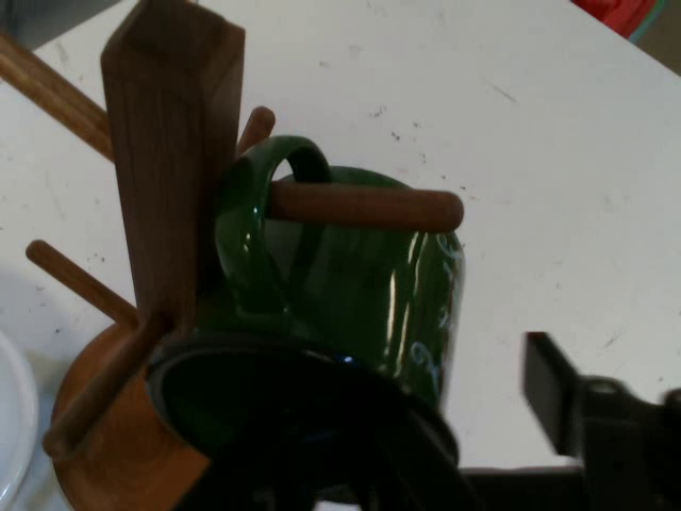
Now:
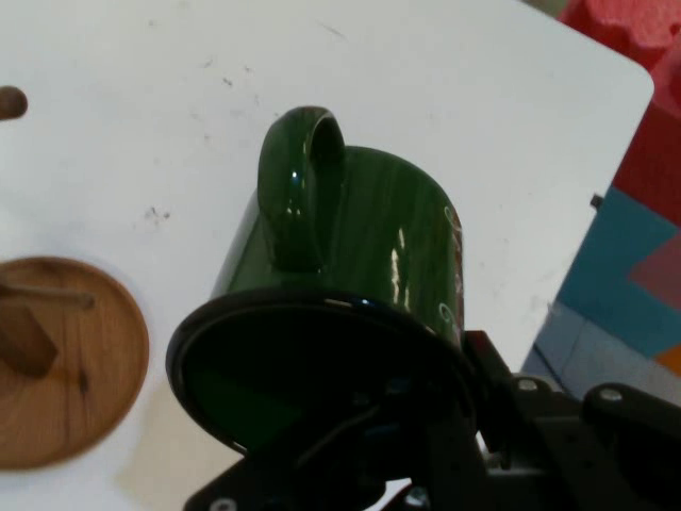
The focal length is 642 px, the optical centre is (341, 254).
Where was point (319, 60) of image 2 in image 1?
[489, 123]
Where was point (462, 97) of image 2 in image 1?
[639, 182]
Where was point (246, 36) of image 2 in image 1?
[415, 89]
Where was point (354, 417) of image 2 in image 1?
moved
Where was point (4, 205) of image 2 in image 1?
hidden
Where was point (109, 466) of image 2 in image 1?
out of view
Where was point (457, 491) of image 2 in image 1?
on the gripper
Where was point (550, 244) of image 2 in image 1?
out of view
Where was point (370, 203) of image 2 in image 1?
moved
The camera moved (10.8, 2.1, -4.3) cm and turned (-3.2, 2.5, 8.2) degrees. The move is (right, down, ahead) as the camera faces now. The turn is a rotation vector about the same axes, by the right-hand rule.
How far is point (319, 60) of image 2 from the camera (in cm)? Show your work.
Match in image 1: (489, 123)
Lens distortion: small
With the camera's turn undone = (489, 123) rotated by (3.2, -2.5, -8.2) degrees = (439, 69)
Shift in x = 439 - 319 = 120 px
Pixels from centre = 439 - 341 = 98 px
Depth = (focal length * move right - pixels from centre * move ahead) / shift = (642 * 10.8 - 98 * (-4.3)) / 120 = (6933.6 - (-421.4)) / 120 = 7355 / 120 = 61.3 cm
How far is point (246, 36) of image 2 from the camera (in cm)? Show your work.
Match in image 1: (415, 89)
Lens distortion: small
With the camera's turn undone = (415, 89) rotated by (3.2, -2.5, -8.2) degrees = (361, 44)
Shift in x = 361 - 246 = 115 px
Pixels from centre = 361 - 341 = 20 px
Depth = (focal length * move right - pixels from centre * move ahead) / shift = (642 * 10.8 - 20 * (-4.3)) / 115 = (6933.6 - (-86)) / 115 = 7019.6 / 115 = 61.0 cm
